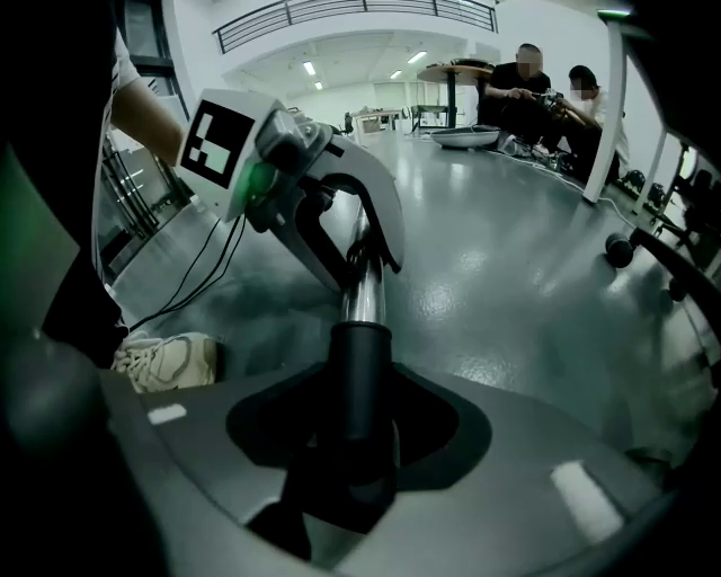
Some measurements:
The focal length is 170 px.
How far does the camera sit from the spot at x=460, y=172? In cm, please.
49.8 cm
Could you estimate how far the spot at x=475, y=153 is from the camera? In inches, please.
28.3 in
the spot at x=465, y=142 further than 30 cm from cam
yes
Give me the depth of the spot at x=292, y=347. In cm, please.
19.8 cm
